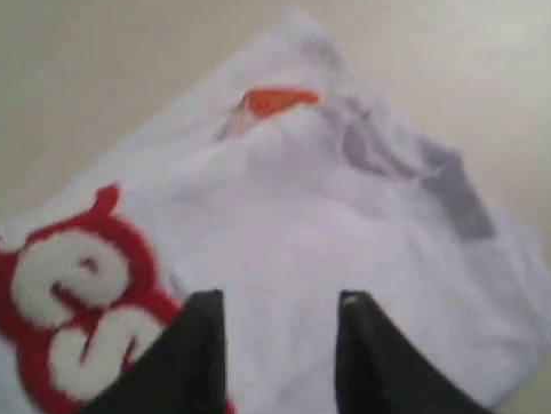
What's the z-distance of the point at (190, 377) from the camera, in millimeters? Leave out the unit.
83
More than 800 millimeters between the camera and the point at (372, 165)? (yes/no)
No.
what depth is the point at (160, 387) at
Answer in millimeters. Leave out the unit.
80
Can you tell me whether the point at (359, 74) or the point at (102, 324) is closer to the camera?
point at (102, 324)
In this image, is the point at (542, 244) over 140 millimeters away from the camera? (yes/no)
Yes.
Calculate the distance from the point at (190, 377) to the point at (207, 222). Answer in millimeters. Leave out the unit.
226
